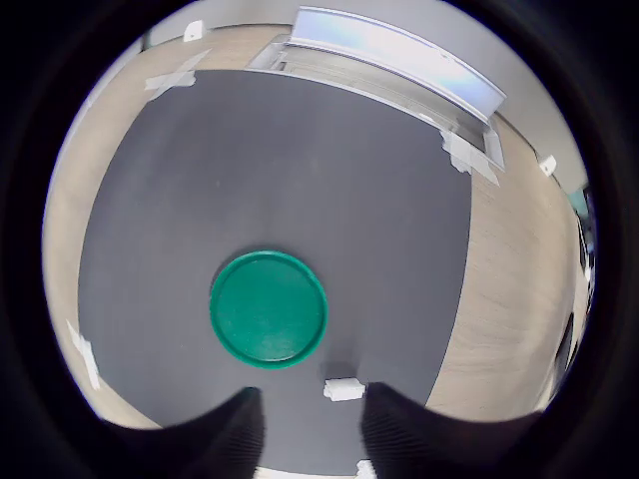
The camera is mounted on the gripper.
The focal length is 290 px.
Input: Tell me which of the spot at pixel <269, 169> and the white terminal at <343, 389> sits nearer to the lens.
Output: the white terminal at <343, 389>
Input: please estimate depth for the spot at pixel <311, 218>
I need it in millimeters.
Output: 215 mm
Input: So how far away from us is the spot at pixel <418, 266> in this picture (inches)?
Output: 8.8 in
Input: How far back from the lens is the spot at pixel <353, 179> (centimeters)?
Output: 22.7 cm
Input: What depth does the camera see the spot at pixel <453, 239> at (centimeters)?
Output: 23.4 cm
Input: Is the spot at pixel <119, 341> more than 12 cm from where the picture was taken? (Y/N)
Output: Y
